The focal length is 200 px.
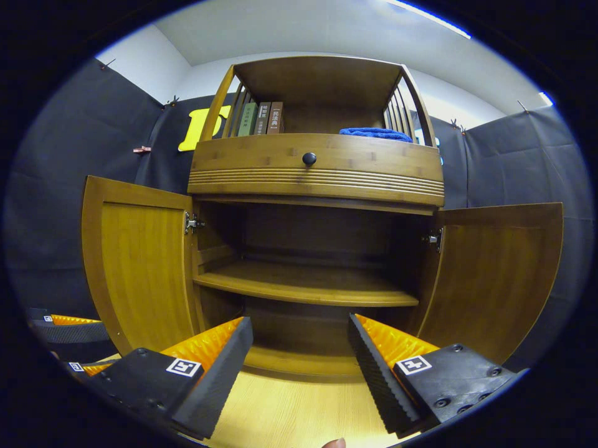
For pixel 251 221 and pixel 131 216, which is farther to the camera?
pixel 251 221

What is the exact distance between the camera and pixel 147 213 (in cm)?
26.5

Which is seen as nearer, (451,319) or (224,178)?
(451,319)

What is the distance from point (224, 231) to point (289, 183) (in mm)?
331

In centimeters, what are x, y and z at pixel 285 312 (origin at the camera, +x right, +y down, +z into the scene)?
(-5.7, 42.7, 77.0)

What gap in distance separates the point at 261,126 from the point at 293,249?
0.533m

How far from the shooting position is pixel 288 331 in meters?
0.673

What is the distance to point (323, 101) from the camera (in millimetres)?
703

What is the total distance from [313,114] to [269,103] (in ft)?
0.755

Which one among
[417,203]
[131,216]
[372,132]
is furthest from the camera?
[372,132]

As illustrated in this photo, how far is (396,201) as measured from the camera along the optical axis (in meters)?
0.349

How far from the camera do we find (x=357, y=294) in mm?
430

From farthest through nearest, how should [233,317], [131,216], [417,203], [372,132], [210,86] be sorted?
1. [210,86]
2. [233,317]
3. [372,132]
4. [417,203]
5. [131,216]

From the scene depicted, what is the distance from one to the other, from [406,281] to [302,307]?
46.5cm

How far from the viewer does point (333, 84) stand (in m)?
0.576

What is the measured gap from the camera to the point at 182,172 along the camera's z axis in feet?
2.686

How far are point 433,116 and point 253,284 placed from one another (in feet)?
4.724

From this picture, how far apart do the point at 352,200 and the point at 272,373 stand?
578mm

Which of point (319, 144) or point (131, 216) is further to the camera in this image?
point (319, 144)

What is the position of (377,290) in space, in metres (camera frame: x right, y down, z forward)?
(0.199, 0.192, 0.453)

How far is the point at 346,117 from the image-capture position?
751mm

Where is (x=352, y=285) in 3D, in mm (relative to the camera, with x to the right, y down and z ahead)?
(141, 185, 491)

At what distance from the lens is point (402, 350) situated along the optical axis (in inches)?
3.08
